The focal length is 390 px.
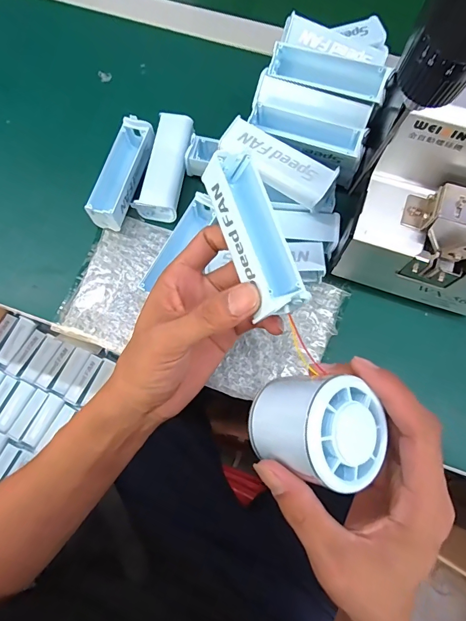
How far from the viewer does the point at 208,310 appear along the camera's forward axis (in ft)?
0.750

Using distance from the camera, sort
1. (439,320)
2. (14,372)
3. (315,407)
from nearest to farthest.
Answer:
(315,407) → (439,320) → (14,372)

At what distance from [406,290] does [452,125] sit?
0.455 feet

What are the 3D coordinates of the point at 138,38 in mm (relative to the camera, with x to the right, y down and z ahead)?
(-137, -395, 561)

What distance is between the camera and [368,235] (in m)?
0.274

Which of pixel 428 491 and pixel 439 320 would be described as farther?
pixel 439 320

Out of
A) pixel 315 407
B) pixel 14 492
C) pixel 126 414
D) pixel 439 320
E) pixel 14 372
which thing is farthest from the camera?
pixel 14 372

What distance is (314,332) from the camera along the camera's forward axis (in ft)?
1.096

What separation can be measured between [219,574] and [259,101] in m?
0.463

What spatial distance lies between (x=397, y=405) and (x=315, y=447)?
0.050 meters

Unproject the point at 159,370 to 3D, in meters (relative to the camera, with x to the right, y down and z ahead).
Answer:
(-0.046, 0.038, 0.240)

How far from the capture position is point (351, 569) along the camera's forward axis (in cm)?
19.9

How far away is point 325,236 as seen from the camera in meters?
0.333

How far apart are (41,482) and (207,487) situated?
196 mm

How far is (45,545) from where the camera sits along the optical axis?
302mm

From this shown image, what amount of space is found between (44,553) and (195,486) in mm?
170

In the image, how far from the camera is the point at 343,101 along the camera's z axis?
1.087 ft

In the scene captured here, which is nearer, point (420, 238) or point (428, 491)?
point (428, 491)

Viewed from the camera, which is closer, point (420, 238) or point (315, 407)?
point (315, 407)

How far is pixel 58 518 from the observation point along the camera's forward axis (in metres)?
0.298

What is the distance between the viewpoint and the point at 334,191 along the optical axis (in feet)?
1.105

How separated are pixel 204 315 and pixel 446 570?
3.245ft

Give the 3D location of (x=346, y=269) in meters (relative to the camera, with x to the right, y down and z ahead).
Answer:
(0.099, -0.036, 0.336)
